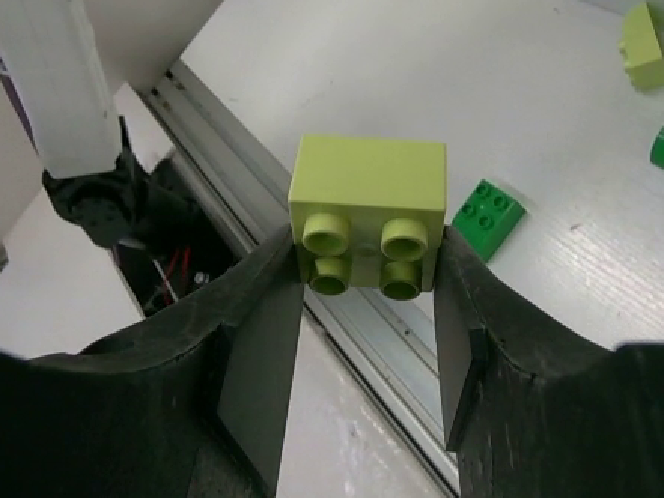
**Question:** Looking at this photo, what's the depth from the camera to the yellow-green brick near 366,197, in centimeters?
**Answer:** The depth is 11.9 centimeters.

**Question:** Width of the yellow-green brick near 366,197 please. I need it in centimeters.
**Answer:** 3.1 centimeters

